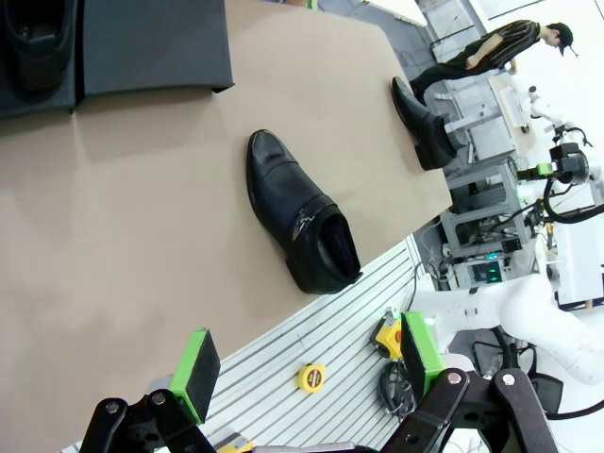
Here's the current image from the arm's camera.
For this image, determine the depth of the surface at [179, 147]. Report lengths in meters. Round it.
Depth: 0.45m.
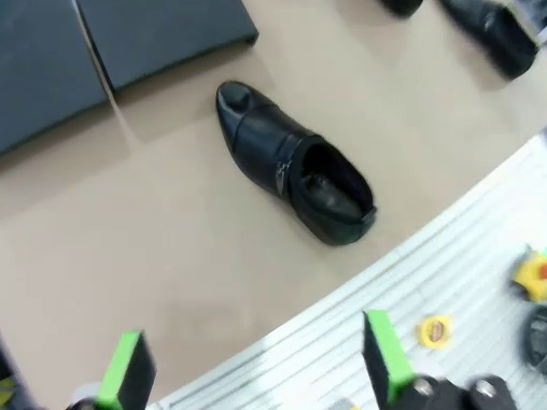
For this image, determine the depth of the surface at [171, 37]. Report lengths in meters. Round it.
Depth: 0.48m.
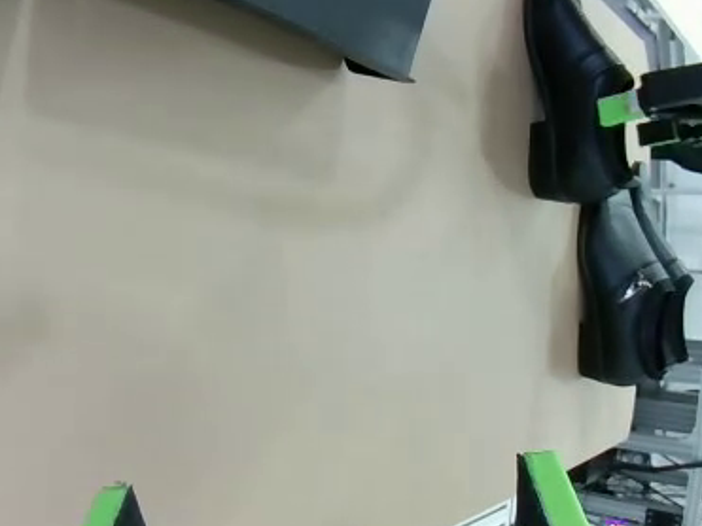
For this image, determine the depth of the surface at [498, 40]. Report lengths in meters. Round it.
Depth: 0.61m.
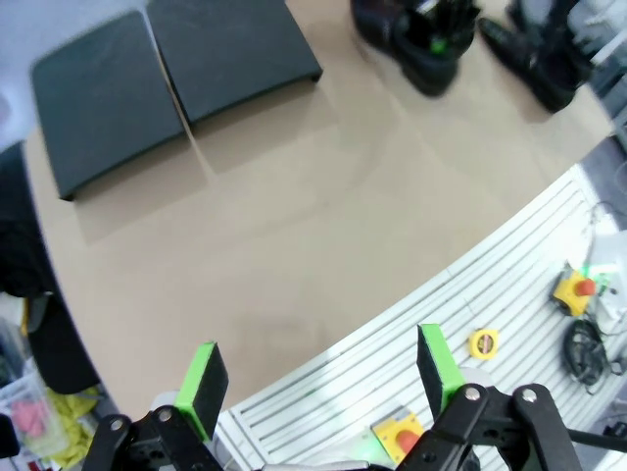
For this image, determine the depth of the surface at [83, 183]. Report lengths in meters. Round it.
Depth: 0.43m.
